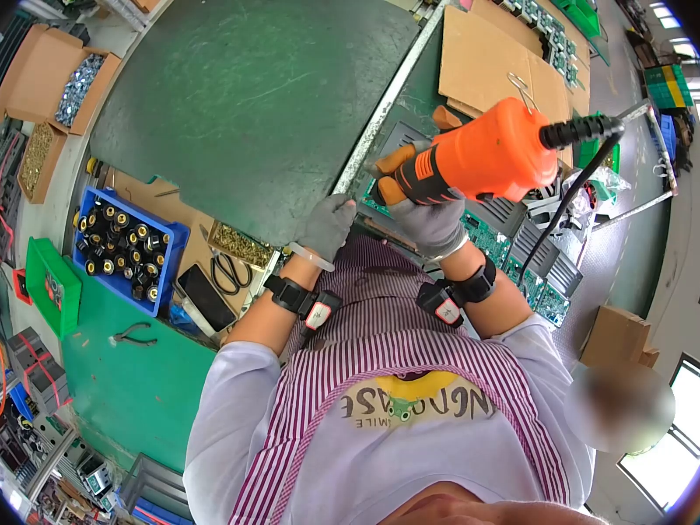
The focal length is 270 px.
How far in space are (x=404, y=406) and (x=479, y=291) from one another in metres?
0.151

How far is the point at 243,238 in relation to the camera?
506 mm

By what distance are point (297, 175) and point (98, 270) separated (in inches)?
20.85

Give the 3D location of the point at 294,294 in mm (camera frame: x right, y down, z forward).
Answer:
(-71, 40, 337)

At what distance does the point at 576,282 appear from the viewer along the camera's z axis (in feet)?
1.717

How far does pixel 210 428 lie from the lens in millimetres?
194

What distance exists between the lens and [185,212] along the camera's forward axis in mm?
501

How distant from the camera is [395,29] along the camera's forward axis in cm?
39.4

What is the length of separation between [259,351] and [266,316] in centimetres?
4.8

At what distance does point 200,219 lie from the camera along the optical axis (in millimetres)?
508

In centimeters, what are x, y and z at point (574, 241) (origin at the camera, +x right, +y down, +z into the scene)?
(63.8, -5.5, 56.3)

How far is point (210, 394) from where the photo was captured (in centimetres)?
23.6

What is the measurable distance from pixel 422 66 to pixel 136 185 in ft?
2.233

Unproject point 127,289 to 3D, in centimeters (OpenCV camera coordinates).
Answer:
(-51.3, 6.5, 46.1)

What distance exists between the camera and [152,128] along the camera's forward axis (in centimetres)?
38.2

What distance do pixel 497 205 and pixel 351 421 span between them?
17.77 inches

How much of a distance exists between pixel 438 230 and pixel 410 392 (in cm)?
15.1

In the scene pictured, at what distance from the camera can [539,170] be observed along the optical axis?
88 mm
